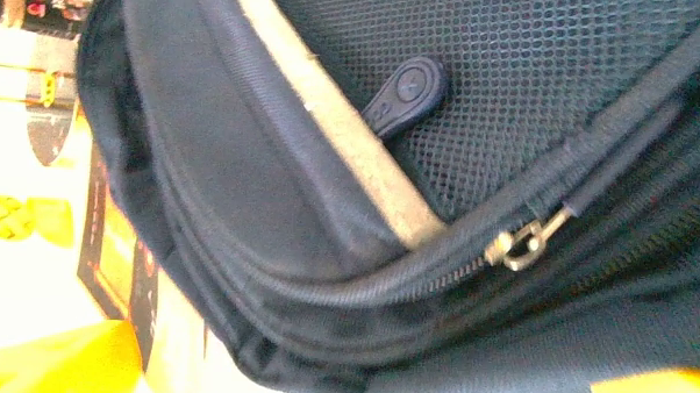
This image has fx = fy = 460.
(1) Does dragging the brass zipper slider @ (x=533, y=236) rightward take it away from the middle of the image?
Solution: Yes.
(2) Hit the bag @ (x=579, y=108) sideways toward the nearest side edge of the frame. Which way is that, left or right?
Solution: Right.
